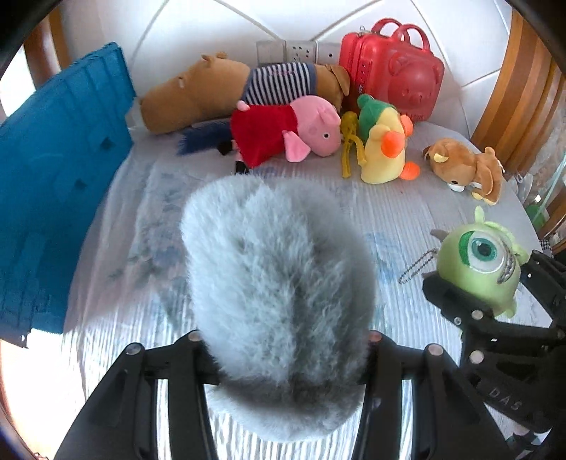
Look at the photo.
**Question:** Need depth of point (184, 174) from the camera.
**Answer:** 37.4 cm

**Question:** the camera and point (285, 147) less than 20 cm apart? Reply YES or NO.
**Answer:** NO

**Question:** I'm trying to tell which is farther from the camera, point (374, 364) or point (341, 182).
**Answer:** point (341, 182)

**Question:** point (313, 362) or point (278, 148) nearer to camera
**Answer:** point (313, 362)

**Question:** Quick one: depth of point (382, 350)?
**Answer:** 7.0 cm

